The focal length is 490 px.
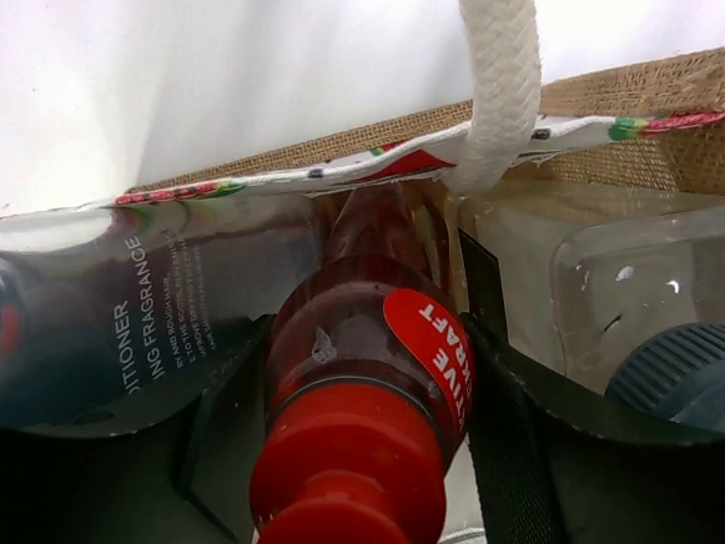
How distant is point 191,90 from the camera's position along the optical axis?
0.25 metres

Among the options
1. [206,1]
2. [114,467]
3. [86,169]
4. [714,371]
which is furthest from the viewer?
[86,169]

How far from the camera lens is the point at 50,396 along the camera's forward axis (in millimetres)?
74

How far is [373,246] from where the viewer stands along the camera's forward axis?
5.81 inches

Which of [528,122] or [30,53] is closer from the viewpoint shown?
[528,122]

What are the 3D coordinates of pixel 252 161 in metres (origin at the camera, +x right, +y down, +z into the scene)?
(-0.056, -0.057, 0.249)

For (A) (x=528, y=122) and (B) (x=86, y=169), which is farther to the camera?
(B) (x=86, y=169)

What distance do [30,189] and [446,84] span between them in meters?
0.23

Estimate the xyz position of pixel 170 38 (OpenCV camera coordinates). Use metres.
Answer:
(-0.097, -0.118, 0.242)

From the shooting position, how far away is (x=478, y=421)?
0.12m

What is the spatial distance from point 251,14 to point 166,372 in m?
0.20

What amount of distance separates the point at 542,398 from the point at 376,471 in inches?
1.24

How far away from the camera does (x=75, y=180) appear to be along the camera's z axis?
0.26 metres

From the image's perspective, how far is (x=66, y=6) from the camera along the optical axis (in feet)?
0.80

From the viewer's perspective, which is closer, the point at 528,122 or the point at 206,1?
the point at 528,122

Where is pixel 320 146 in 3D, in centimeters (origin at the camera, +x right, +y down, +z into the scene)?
(-2.1, -6.3, 24.3)

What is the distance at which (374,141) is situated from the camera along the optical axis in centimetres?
23.4

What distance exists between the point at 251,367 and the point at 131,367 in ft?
0.09

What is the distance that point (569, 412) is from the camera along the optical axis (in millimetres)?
77

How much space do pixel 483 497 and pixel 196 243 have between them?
9.1 cm

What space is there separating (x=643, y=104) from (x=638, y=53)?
0.15m

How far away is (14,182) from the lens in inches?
10.48

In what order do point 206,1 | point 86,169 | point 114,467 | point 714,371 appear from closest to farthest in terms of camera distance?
point 114,467
point 714,371
point 206,1
point 86,169
